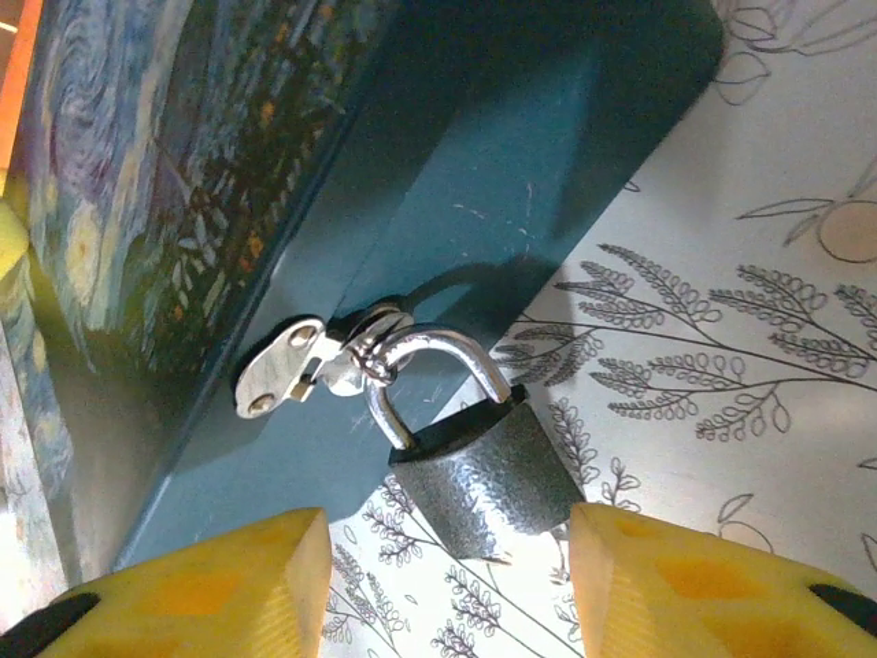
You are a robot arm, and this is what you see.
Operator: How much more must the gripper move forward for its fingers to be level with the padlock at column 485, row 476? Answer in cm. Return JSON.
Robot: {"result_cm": 1.1}
